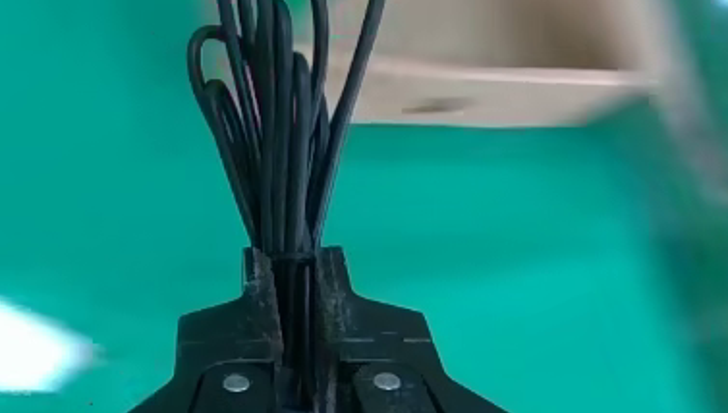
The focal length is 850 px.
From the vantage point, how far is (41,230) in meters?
0.27

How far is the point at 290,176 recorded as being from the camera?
15.3 cm

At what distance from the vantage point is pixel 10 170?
27.4 centimetres

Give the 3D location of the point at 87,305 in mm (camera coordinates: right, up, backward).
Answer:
(-93, -33, -271)

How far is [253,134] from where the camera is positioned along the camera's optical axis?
6.17 inches

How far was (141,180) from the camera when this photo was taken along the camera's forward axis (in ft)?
0.97

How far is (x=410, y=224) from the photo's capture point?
348mm

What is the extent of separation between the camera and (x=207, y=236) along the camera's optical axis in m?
0.30

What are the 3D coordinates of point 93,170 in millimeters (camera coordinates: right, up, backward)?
(-96, 13, -288)

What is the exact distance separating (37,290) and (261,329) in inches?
6.54

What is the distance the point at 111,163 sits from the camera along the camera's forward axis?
0.29 meters

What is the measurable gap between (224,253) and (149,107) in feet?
0.20

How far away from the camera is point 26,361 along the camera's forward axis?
0.26m

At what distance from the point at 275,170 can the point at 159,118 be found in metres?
0.17

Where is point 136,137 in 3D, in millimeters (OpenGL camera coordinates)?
(-83, 25, -300)

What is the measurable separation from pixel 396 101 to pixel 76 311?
146 millimetres
